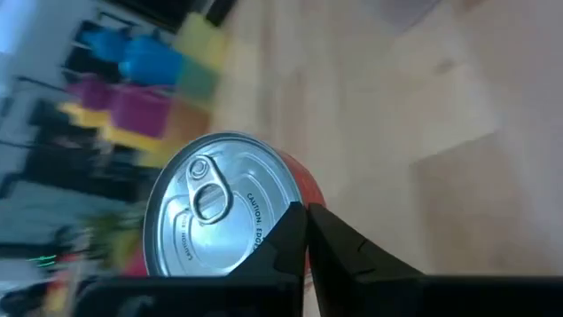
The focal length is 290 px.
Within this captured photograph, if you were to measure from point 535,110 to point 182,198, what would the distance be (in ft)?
0.535

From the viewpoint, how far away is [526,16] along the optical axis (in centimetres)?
13.1

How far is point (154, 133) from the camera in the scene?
1.486 ft

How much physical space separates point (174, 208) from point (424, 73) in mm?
158

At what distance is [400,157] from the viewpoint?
0.166 meters

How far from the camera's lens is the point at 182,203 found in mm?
142

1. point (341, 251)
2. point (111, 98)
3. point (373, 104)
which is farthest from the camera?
point (111, 98)

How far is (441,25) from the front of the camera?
166 millimetres

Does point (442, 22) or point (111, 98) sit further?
point (111, 98)

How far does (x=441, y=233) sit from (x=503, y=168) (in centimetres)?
3.9

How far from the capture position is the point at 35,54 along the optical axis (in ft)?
7.577

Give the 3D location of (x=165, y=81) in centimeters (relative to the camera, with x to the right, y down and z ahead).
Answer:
(-18.2, -12.1, 45.0)

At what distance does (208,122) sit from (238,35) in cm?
14.8

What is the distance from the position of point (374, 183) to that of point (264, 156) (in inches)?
3.32

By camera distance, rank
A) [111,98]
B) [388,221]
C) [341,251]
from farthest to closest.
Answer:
[111,98] → [388,221] → [341,251]

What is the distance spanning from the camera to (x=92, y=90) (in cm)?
39.5

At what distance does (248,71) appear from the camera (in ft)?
1.267

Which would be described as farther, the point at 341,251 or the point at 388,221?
the point at 388,221

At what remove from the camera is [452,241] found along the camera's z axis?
0.433ft

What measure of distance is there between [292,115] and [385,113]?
0.106m

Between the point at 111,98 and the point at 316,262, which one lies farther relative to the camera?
the point at 111,98

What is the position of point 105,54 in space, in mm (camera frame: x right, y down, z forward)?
(-265, -156, 431)

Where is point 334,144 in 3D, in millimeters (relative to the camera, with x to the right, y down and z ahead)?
(40, -11, 214)
